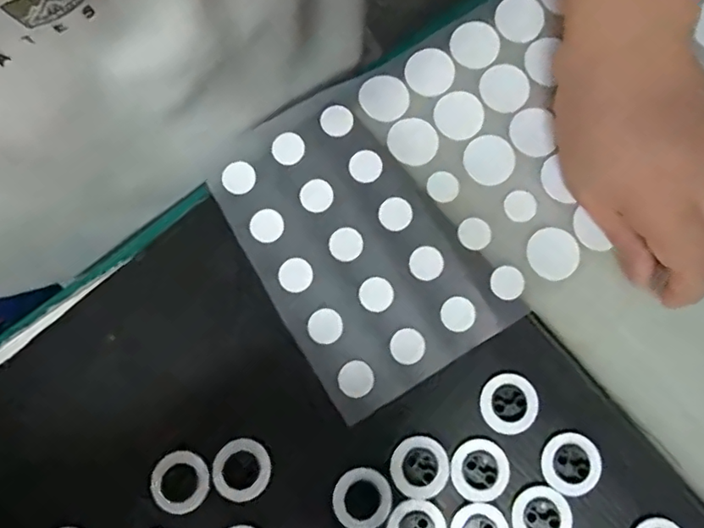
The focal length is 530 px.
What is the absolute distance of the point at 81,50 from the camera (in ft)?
0.83

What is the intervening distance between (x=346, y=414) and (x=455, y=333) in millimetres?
68

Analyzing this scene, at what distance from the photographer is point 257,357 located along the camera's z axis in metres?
0.29

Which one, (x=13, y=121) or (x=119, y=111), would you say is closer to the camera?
(x=13, y=121)

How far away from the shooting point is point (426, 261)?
28.0cm

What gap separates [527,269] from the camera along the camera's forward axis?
27.6cm

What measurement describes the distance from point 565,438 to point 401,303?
0.10m

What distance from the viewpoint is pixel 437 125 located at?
0.957ft

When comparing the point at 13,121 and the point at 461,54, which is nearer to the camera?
the point at 13,121

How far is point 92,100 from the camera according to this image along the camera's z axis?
10.89 inches

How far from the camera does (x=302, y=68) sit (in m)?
0.35

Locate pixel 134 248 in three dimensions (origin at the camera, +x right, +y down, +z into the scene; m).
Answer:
(-0.118, -0.010, 0.309)

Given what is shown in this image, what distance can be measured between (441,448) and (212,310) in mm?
138

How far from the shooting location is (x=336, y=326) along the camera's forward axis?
0.28 meters

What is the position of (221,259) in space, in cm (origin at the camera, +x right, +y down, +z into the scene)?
(-6.7, -0.3, 29.3)

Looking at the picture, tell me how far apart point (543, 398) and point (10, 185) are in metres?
0.28

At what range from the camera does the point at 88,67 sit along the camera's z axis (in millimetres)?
262

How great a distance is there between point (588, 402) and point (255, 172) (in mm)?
211

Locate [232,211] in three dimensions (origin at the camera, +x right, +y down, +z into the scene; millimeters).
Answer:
(-63, -29, 293)

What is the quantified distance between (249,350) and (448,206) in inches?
5.09
